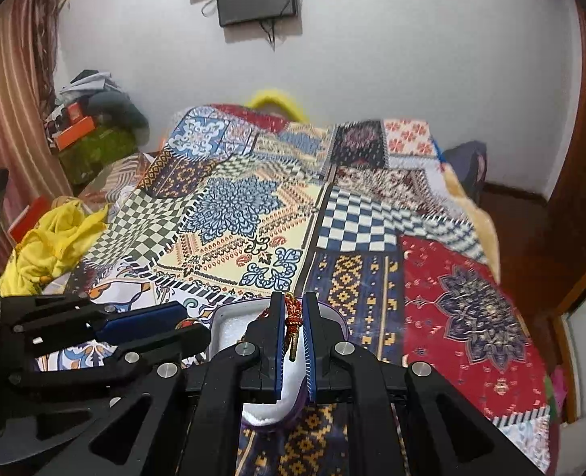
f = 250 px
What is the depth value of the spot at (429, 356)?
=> 15.0 centimeters
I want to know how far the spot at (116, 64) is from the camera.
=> 104.0 centimeters
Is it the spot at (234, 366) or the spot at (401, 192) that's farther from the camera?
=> the spot at (401, 192)
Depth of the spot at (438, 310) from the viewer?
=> 17.7 centimeters
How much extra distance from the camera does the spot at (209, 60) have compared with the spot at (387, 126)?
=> 48.9 centimeters
